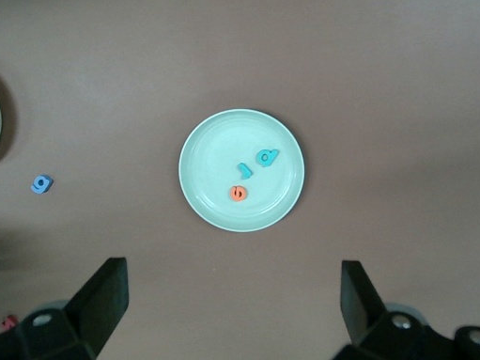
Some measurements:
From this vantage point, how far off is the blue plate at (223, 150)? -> 590 mm.
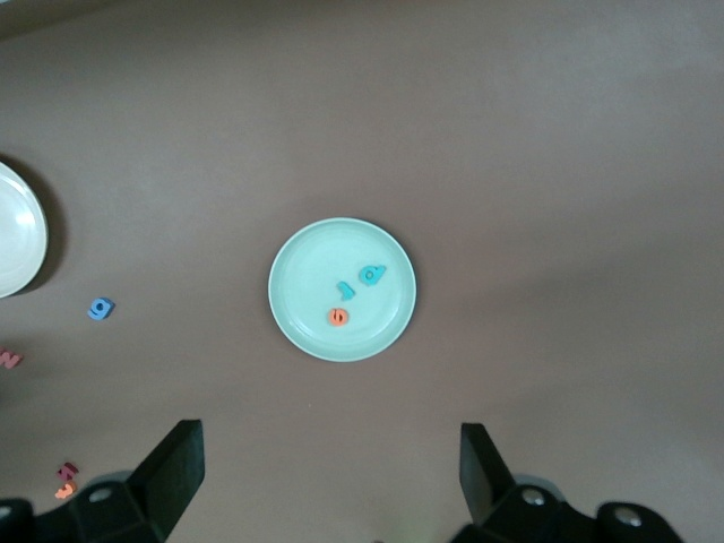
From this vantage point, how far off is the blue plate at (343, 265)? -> 603 mm.
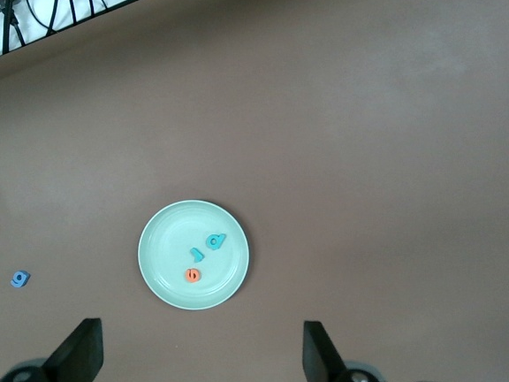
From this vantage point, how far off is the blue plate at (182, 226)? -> 624 mm.
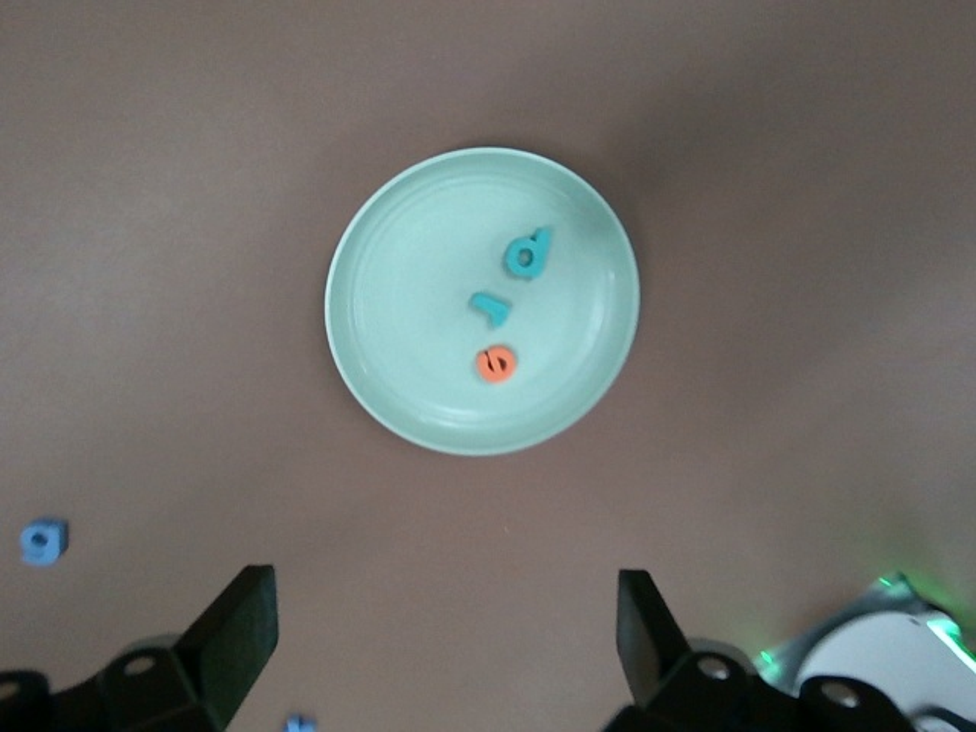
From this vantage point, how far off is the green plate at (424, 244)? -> 368 mm.
